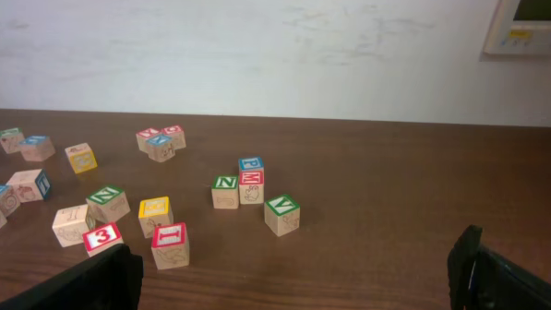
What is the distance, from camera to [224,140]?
534 millimetres

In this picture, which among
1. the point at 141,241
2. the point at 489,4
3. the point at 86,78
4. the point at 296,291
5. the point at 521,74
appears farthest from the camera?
the point at 86,78

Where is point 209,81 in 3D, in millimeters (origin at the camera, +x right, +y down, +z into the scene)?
(-133, -147, 601)

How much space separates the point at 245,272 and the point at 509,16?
23.04 inches

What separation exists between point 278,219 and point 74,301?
10.34 inches

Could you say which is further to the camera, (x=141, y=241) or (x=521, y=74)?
(x=521, y=74)

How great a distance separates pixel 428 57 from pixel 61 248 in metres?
0.626

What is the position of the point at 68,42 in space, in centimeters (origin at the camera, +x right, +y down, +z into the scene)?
(-40.2, -21.9, 58.2)

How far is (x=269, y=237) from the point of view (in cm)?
33.4

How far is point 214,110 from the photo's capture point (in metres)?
0.630

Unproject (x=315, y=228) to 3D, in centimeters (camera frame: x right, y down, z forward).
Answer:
(4.6, 8.4, 34.5)

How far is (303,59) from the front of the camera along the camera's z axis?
565 mm

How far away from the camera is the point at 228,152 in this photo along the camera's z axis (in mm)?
498

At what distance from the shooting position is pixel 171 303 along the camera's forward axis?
266 millimetres

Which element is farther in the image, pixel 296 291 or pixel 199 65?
pixel 199 65

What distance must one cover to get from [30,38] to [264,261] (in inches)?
25.10

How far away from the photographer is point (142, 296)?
0.889ft

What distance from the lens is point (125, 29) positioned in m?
0.562

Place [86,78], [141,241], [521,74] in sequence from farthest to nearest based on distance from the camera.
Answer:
[86,78]
[521,74]
[141,241]

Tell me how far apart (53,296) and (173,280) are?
248mm

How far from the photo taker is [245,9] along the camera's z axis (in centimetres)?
53.0

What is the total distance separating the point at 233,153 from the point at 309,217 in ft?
0.618

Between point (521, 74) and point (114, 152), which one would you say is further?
point (521, 74)
